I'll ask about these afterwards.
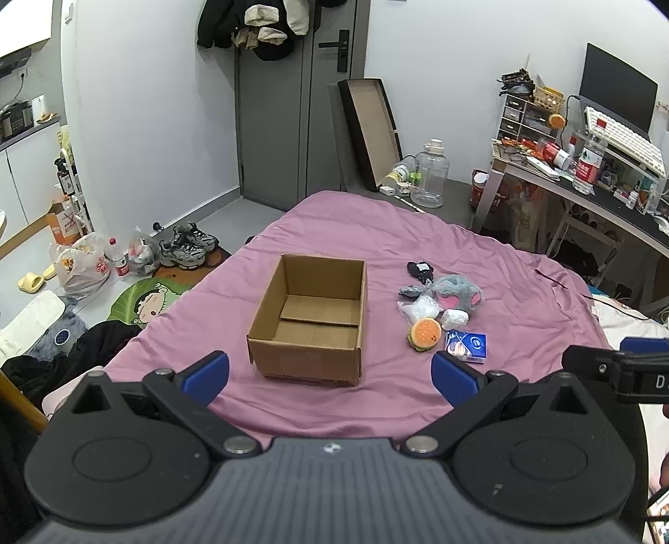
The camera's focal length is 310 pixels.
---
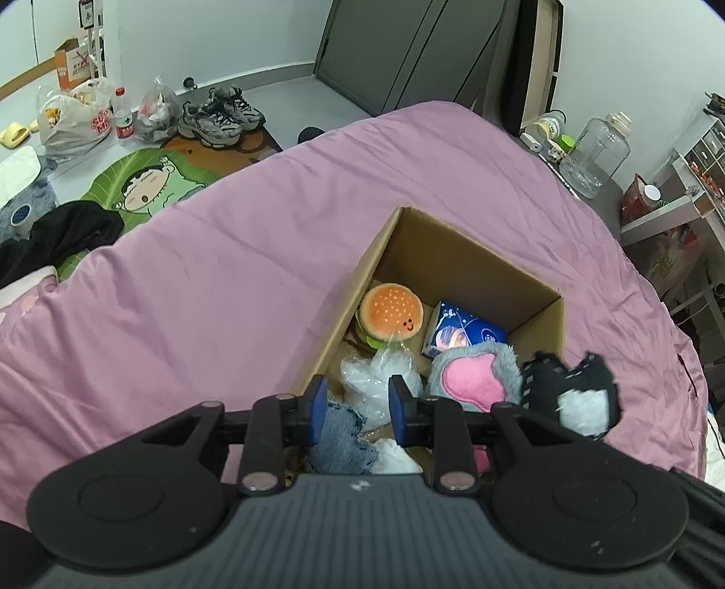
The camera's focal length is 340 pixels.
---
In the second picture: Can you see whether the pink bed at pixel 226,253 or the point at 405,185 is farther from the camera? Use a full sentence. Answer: When the pink bed at pixel 226,253 and the point at 405,185 are compared by camera distance, the farther is the point at 405,185.
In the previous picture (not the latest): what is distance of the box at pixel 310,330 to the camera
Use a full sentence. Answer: The box at pixel 310,330 sits 52.6 centimetres from the camera.
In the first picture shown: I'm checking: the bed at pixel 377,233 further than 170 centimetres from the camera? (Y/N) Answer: N
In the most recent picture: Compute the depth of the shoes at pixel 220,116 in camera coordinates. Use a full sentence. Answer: Relative to the camera, the shoes at pixel 220,116 sits at a depth of 88.0 centimetres.
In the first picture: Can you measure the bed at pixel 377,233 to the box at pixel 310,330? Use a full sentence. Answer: In the real scene, the bed at pixel 377,233 and the box at pixel 310,330 are separated by 34.6 centimetres, point to point.
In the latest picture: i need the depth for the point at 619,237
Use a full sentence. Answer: Looking through the camera, the point at 619,237 is about 60.0 centimetres away.
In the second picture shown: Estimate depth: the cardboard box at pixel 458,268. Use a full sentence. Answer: The cardboard box at pixel 458,268 has a depth from the camera of 25.9 centimetres.
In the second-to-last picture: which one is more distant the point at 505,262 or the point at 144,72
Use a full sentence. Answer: Between the point at 505,262 and the point at 144,72, the object deeper in the scene is the point at 144,72.
